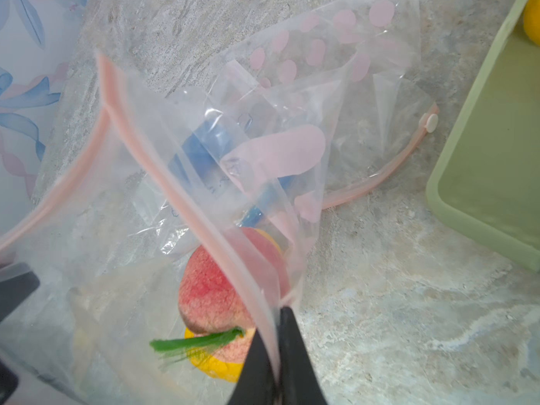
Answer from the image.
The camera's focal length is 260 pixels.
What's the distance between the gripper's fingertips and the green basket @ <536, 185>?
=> 244mm
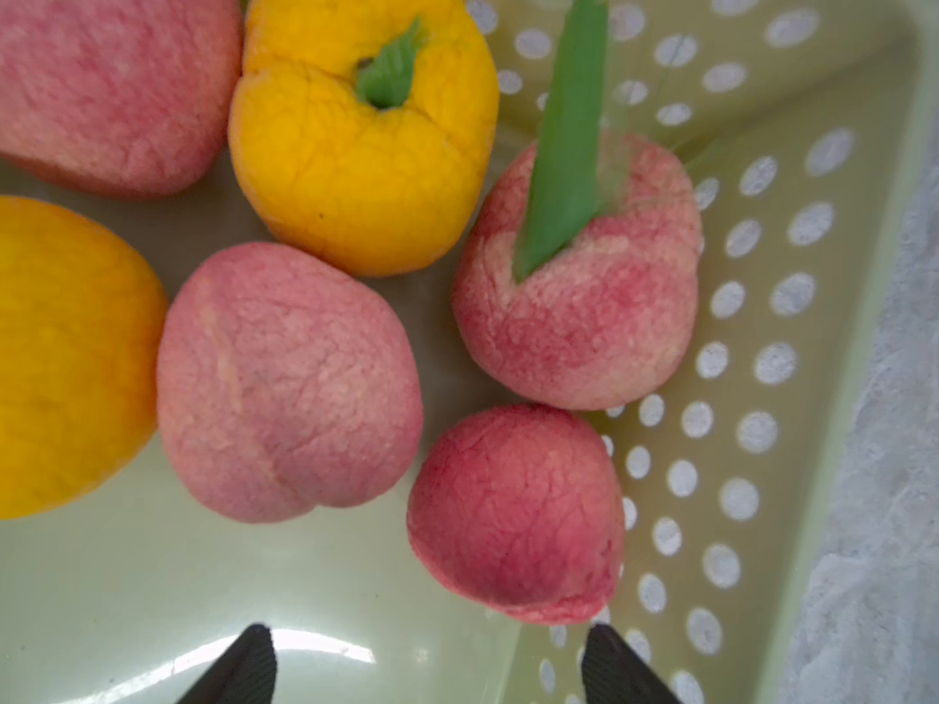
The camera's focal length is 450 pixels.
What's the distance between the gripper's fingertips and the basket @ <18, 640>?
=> 130mm
